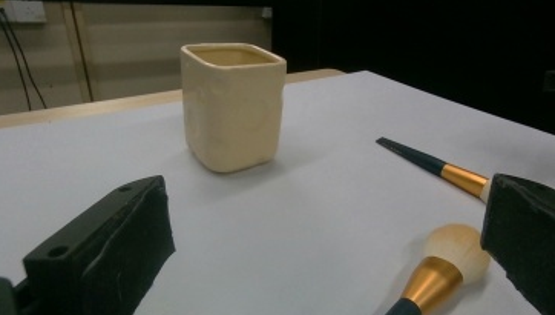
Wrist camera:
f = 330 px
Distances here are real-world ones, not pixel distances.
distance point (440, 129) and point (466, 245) 30.2 centimeters
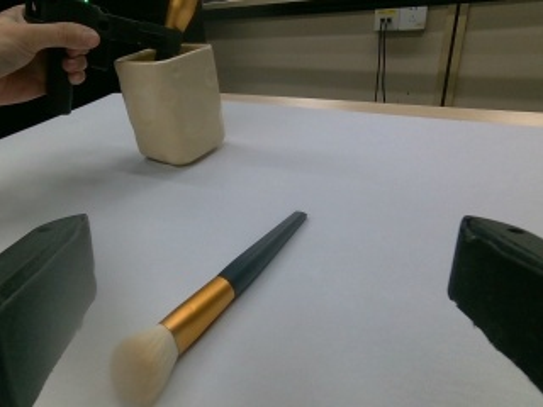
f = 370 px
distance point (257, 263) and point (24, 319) 18.1 centimeters
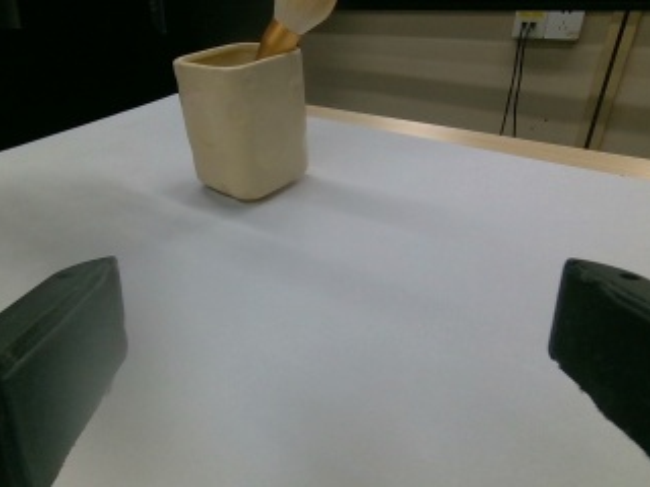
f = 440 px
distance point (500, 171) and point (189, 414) 32.1 centimeters
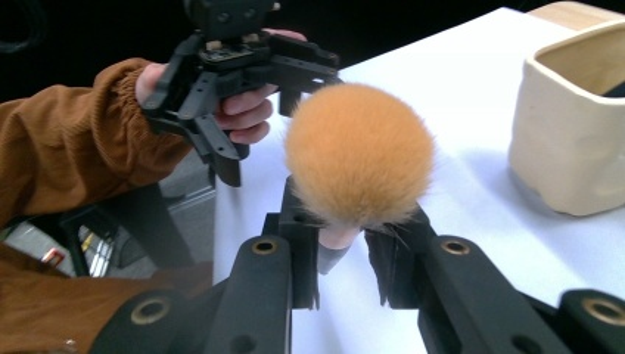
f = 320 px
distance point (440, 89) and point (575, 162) 22.5 centimeters
